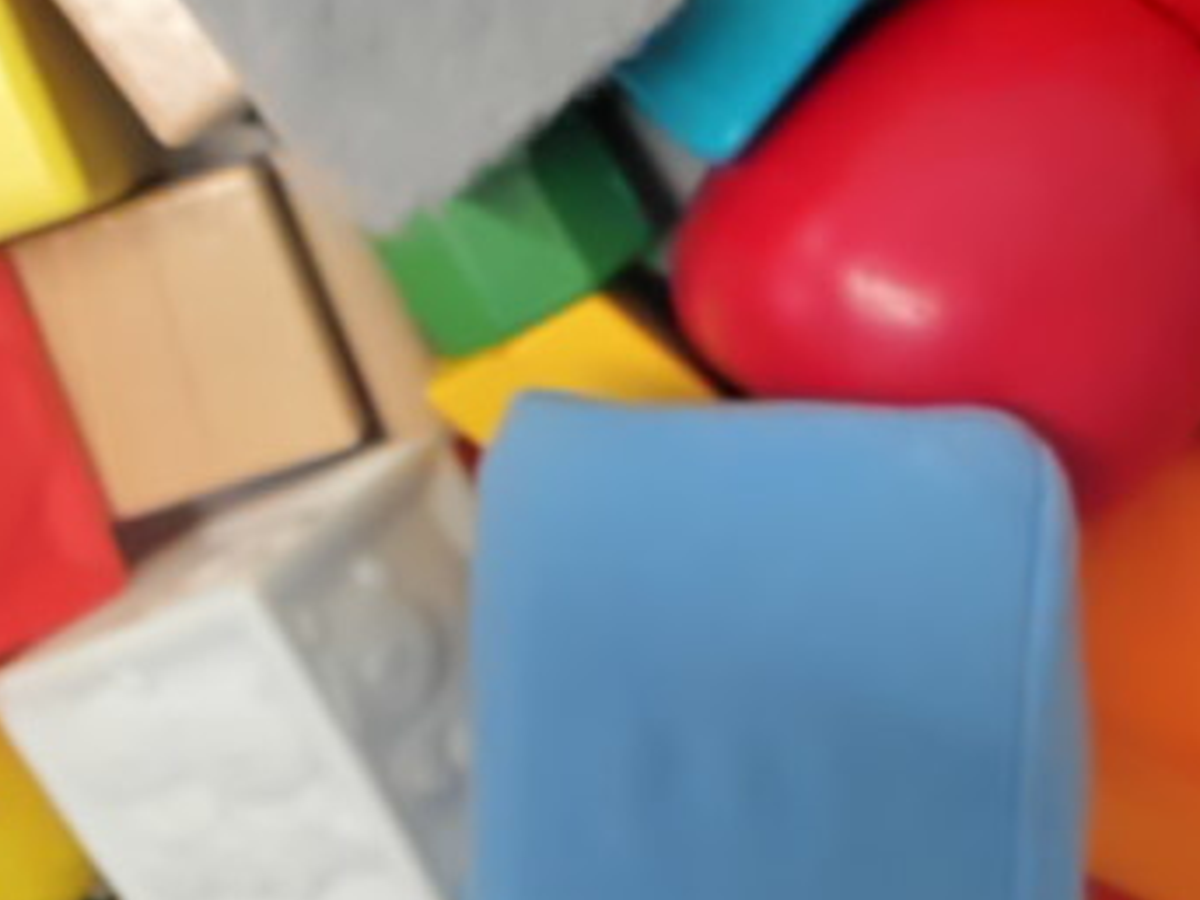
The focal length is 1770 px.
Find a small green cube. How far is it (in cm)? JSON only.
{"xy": [551, 218], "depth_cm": 25.0}
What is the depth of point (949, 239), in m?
0.222
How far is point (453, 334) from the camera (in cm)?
26.0
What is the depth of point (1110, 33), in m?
0.224
